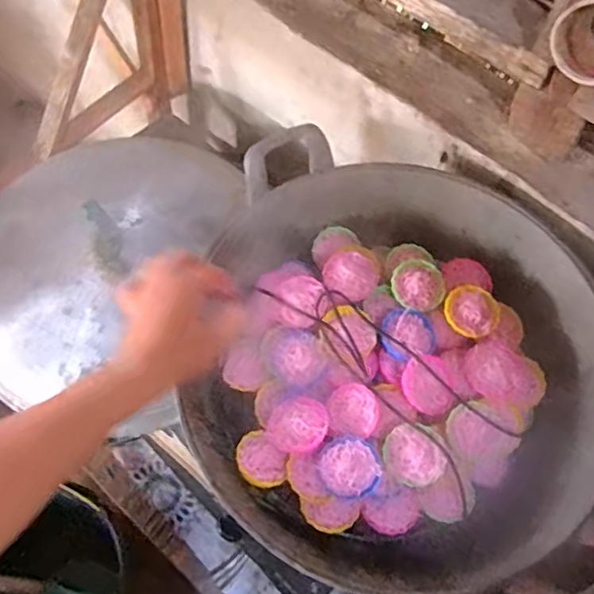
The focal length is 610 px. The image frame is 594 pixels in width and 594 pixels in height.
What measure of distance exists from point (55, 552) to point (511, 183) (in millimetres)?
1059

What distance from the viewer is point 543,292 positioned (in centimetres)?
71.3

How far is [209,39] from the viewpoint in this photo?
976 mm

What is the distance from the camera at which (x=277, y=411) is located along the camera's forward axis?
0.64 metres

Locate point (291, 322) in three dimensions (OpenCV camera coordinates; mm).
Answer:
(-6, 29, 681)

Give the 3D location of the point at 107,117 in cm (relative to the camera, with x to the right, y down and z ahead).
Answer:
(-31.4, -29.8, 100.7)

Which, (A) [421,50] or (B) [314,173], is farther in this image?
(A) [421,50]

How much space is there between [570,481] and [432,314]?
0.739ft

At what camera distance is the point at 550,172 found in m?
0.74

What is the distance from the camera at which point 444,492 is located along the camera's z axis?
2.059 ft

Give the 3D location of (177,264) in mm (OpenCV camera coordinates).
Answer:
(-90, -25, 459)

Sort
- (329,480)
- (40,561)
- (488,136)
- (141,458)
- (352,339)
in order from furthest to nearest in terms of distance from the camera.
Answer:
(40,561) → (141,458) → (488,136) → (352,339) → (329,480)

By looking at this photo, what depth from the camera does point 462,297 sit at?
70.2cm

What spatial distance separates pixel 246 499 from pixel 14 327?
39.6 cm

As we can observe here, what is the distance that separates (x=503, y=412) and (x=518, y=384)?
37 millimetres

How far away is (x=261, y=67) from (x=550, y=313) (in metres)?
0.56

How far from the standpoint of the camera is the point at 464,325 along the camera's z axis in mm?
687

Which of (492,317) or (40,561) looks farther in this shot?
(40,561)

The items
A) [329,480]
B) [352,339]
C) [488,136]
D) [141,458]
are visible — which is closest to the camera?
[329,480]

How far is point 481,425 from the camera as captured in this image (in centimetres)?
63.5

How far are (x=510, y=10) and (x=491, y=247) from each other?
0.899 feet

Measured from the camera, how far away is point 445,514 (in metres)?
0.62

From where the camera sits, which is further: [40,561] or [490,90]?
[40,561]
